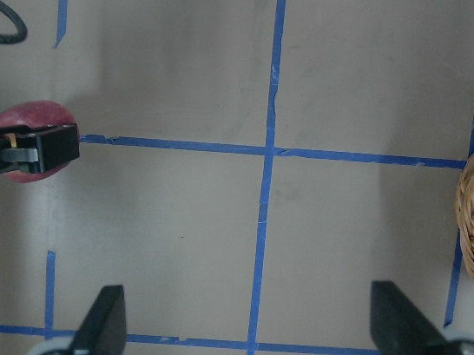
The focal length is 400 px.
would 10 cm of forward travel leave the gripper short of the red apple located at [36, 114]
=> Yes.
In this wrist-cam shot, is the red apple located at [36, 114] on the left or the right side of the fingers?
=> Left.
